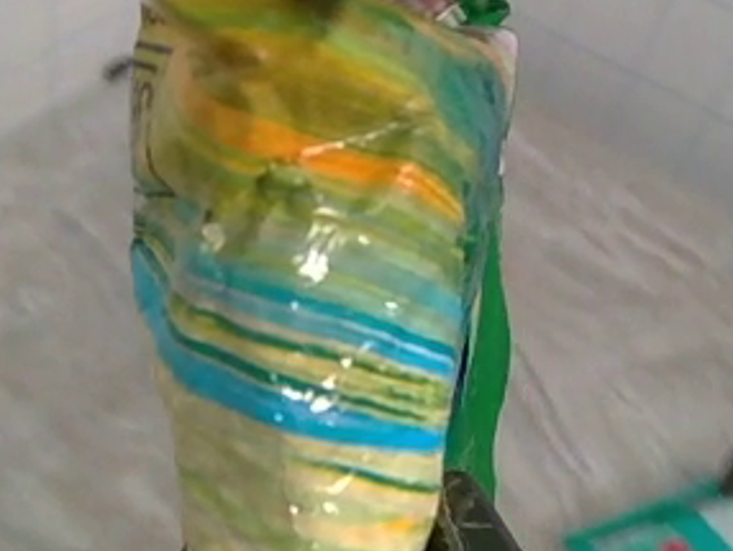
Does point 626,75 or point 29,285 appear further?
point 626,75

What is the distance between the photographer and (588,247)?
70.2 centimetres

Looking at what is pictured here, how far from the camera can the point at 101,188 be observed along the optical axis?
0.67 m

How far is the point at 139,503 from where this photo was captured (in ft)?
1.71

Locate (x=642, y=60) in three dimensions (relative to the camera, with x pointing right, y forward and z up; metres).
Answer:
(0.222, 0.804, 0.174)

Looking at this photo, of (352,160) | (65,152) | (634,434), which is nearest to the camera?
(352,160)

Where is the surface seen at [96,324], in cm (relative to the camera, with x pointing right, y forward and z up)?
(-15.9, 59.2, -2.8)

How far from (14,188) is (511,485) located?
367 mm

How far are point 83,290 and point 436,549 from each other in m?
0.56

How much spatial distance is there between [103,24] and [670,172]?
18.75 inches

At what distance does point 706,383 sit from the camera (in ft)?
2.09

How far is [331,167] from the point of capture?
2.43 inches

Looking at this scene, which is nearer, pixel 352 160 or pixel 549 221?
pixel 352 160

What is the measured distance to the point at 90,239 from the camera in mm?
635

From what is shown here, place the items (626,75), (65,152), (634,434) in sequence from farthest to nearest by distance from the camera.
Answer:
(626,75), (65,152), (634,434)

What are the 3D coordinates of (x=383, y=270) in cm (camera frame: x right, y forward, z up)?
(0.1, 6.3, 0.0)

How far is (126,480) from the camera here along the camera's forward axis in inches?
20.87

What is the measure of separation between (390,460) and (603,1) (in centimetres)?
78.9

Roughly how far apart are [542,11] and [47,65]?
405mm

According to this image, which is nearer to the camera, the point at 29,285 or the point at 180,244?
the point at 180,244

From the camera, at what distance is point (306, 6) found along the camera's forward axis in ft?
0.21

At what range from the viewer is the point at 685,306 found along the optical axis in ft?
2.23

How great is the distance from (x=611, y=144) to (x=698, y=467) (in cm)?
35.6
